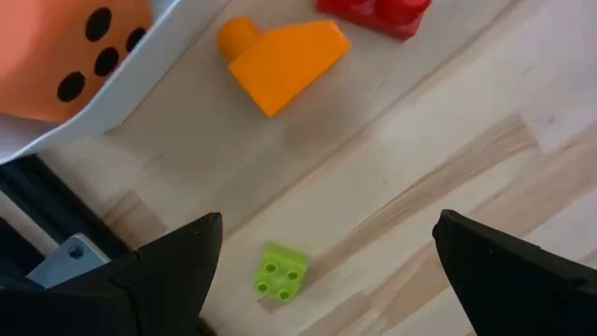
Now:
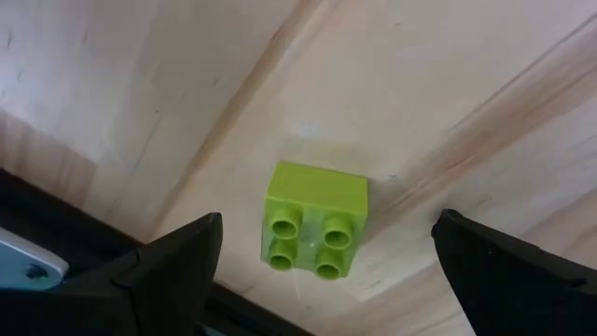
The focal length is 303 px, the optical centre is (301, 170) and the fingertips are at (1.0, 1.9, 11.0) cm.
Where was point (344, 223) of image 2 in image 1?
[297, 268]
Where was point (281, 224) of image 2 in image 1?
[269, 266]
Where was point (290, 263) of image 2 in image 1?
[267, 289]
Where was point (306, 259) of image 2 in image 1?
[276, 287]
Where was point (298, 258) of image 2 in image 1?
[272, 286]
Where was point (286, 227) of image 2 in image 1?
[271, 268]
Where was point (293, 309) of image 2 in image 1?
out of view
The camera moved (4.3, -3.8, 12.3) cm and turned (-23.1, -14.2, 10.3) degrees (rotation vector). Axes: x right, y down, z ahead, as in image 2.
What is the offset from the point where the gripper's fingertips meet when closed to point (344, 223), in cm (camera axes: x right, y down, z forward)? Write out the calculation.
In image 1: (297, 268)
Lens distortion: small
Without the rotation = (297, 268) rotated by (23.1, 14.2, -10.3) degrees = (379, 136)
Shift in y = 136 - 223 = -87 px
Pixels from centre = 136 - 170 = -34 px
Depth = (focal length × move down - pixels from centre × move ahead) / shift = (303 × (-3.8) - (-34) × 12.3) / (-87) = (-1151.4 - (-418.2)) / (-87) = -733.2 / (-87) = 8.4 cm
Right of the camera = (x - centre x) × depth / focal length = (344 - 301) × 8.4 / 303 = 1.2 cm
Down from the camera = (y - centre y) × depth / focal length = (223 - 170) × 8.4 / 303 = 1.5 cm
Offset = (right, down, depth) - fingertips = (1.2, 1.5, 8.4) - (1.0, 1.9, 11.0) = (0.2, -0.4, -2.6) cm
Between the fingers? maybe
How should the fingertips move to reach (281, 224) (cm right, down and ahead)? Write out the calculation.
In image 1: (269, 266)
Lens distortion: small
Without the rotation = (269, 266) rotated by (23.1, 14.2, -10.3) degrees = (351, 138)
Shift in y = 138 - 224 = -86 px
Pixels from centre = 138 - 170 = -32 px
Depth = (focal length × move down - pixels from centre × move ahead) / shift = (303 × (-3.8) - (-32) × 12.3) / (-86) = (-1151.4 - (-393.6)) / (-86) = -757.8 / (-86) = 8.8 cm
Right of the camera = (x - centre x) × depth / focal length = (281 - 301) × 8.8 / 303 = -0.6 cm
Down from the camera = (y - centre y) × depth / focal length = (224 - 170) × 8.8 / 303 = 1.6 cm
Offset = (right, down, depth) - fingertips = (-0.6, 1.6, 8.8) - (1.0, 1.9, 11.0) = (-1.6, -0.3, -2.2) cm
Between the fingers? maybe
